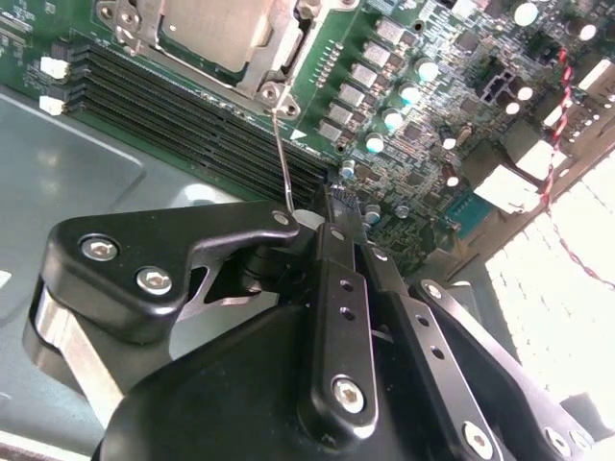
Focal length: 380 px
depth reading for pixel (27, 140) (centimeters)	18.5
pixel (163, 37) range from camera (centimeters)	17.2
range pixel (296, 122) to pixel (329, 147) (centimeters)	2.1
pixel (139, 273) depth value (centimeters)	7.2
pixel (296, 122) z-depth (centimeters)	19.3
